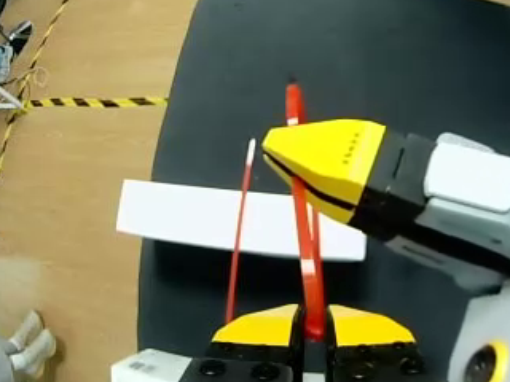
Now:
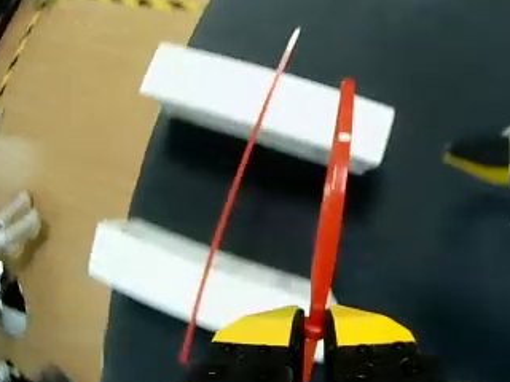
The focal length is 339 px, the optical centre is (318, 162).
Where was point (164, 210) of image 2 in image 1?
[171, 336]
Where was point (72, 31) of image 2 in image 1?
[45, 142]
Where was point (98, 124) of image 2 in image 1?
[89, 234]
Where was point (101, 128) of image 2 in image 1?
[93, 237]
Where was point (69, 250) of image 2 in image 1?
[89, 365]
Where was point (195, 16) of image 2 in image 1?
[161, 110]
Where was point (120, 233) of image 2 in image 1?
[133, 368]
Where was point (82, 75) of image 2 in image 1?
[64, 187]
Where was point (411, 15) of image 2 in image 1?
[368, 81]
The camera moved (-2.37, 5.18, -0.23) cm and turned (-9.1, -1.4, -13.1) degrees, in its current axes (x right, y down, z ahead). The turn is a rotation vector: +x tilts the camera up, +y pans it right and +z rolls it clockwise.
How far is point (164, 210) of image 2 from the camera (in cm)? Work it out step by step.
Match in image 1: (171, 336)
Lens distortion: too large to triangulate
Depth by eye ~ 42.5 cm
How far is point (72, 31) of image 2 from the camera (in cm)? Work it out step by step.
Match in image 1: (45, 142)
Lens distortion: too large to triangulate
Depth by eye ~ 125.4 cm
